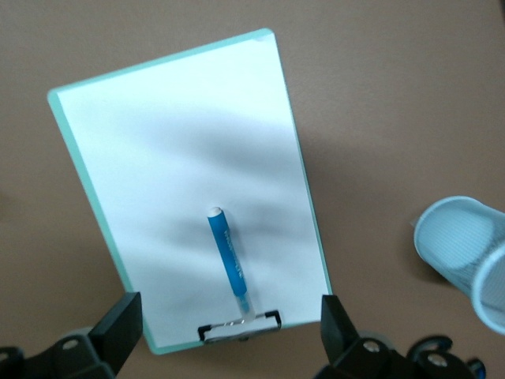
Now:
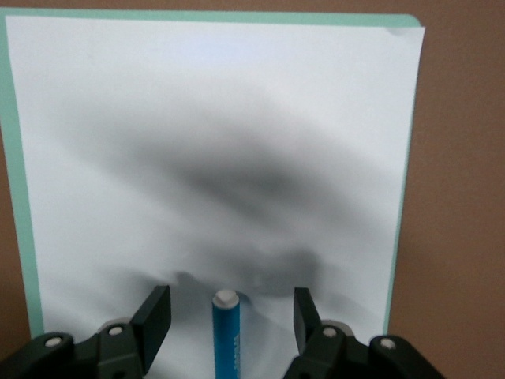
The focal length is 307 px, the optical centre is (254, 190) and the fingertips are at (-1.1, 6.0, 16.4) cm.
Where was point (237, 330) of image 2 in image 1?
[226, 227]
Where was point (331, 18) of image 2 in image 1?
[224, 42]
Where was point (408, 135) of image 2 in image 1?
[287, 95]
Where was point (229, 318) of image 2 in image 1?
[217, 221]
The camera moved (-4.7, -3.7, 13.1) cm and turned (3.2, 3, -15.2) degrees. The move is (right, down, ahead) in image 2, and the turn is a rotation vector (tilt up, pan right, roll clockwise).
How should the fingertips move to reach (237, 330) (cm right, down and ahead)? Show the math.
Match in image 1: (226, 227)
Lens distortion: small
Without the rotation = (226, 227) rotated by (-3.2, -3, 15.2) degrees = (198, 234)
Parallax in y = 234 - 330 = -96 px
Pixels from centre = 234 - 190 = 44 px
Depth = (focal length × move down - pixels from centre × move ahead) / parallax = (307 × (-3.7) - 44 × 13.1) / (-96) = (-1135.9 - 576.4) / (-96) = -1712.3 / (-96) = 17.8 cm
Right of the camera = (x - centre x) × depth / focal length = (237 - 254) × 17.8 / 307 = -1.0 cm
Down from the camera = (y - centre y) × depth / focal length = (330 - 190) × 17.8 / 307 = 8.1 cm
Offset = (right, down, depth) - fingertips = (-1.0, 8.1, 17.8) - (-1.1, 6.0, 16.4) = (0.1, 2.1, 1.4) cm
Between the fingers? no
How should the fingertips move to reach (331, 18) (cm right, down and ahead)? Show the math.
Match in image 1: (224, 42)
Lens distortion: small
Without the rotation = (224, 42) rotated by (-3.2, -3, 15.2) degrees = (246, 57)
Parallax in x = 246 - 331 = -85 px
Pixels from centre = 246 - 254 = -8 px
Depth = (focal length × move right - pixels from centre × move ahead) / parallax = (307 × (-4.7) - (-8) × 13.1) / (-85) = (-1442.9 - (-104.8)) / (-85) = -1338.1 / (-85) = 15.7 cm
Right of the camera ≈ 4.0 cm
Down from the camera ≈ -8.9 cm
Offset = (right, down, depth) - fingertips = (4.0, -8.9, 15.7) - (-1.1, 6.0, 16.4) = (5.1, -14.9, -0.7) cm
Between the fingers? no
